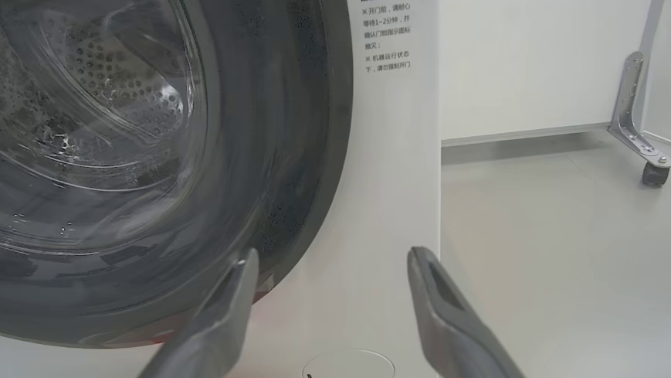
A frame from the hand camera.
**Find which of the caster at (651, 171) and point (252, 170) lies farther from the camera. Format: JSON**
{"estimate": "caster at (651, 171)"}

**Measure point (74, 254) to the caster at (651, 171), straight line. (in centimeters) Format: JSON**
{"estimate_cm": 106.1}

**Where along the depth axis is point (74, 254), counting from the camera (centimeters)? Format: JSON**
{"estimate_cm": 34.3}

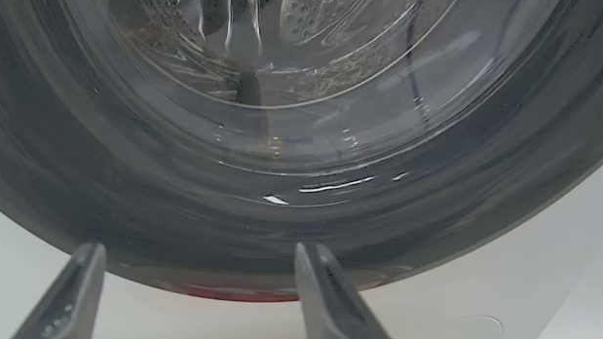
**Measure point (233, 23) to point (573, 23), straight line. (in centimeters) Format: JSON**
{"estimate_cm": 21.2}

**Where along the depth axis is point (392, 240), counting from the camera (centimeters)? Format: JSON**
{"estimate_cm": 37.2}

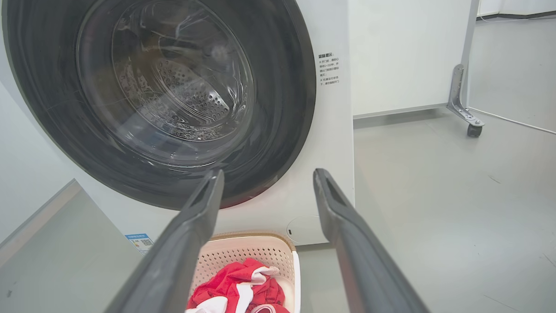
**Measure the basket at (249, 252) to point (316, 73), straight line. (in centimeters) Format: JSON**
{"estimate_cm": 40.8}

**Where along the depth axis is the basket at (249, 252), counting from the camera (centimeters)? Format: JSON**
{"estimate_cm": 52.1}

